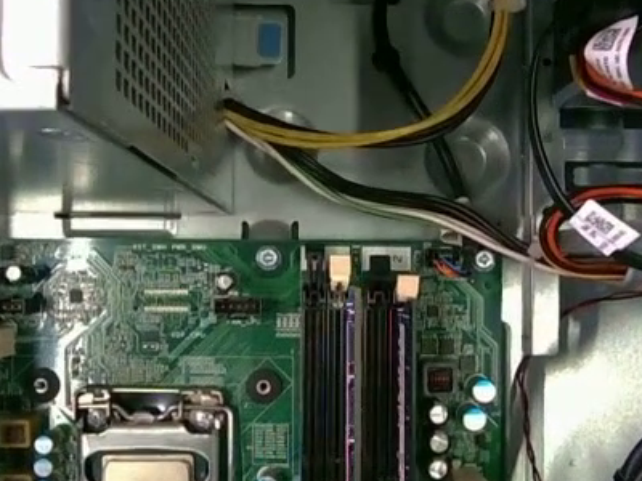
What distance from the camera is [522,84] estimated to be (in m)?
0.226

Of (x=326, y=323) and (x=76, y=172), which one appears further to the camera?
(x=326, y=323)

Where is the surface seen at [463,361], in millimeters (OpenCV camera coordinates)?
(47, 40, 211)

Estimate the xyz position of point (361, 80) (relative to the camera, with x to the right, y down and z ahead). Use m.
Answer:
(0.014, -0.056, 0.227)

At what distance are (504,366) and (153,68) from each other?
0.157 metres

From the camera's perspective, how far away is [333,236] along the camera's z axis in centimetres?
22.1

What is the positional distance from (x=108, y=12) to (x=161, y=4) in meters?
0.034

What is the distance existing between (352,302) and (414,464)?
0.056 metres

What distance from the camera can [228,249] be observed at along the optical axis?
21.4 centimetres

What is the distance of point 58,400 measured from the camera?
209mm

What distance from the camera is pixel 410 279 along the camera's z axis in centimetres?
19.5

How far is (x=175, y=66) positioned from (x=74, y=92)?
60 millimetres

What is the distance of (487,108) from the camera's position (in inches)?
8.92

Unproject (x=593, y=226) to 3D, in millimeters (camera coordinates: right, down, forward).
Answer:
(63, -3, 147)

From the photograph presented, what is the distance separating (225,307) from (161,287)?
0.023 m

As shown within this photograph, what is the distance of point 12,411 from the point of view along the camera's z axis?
8.21 inches

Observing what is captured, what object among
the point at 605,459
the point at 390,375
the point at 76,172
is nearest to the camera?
the point at 76,172

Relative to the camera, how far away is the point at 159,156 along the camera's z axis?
120 millimetres

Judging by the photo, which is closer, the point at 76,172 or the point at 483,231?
the point at 76,172

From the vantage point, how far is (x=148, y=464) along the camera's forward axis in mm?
204

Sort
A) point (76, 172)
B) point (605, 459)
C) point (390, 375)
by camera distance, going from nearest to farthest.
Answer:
point (76, 172) < point (390, 375) < point (605, 459)

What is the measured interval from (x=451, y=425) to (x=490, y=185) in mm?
84

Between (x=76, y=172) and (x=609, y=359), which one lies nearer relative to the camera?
(x=76, y=172)
